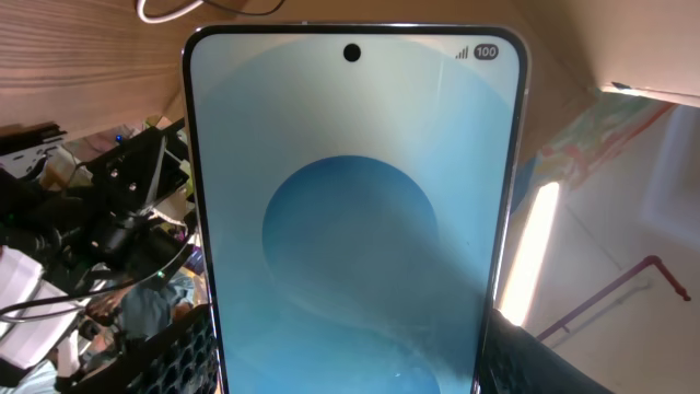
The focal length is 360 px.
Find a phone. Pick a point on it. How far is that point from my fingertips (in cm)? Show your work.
Where the fingertips would meet: pixel (347, 323), depth ≈ 9.5 cm
Phone: pixel (353, 119), depth ≈ 7.6 cm
Forward = object depth - fingertip depth = 7.6 - 9.5 = -1.9 cm
Right of the fingertips ≈ 0.2 cm
Down from the fingertips ≈ -5.0 cm
Straight-line distance = √(forward² + right² + down²) = √((-1.9)² + 0.2² + (-5.0)²) = 5.4 cm
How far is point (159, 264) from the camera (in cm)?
43.7
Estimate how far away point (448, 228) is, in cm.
8.3
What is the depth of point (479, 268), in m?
0.09
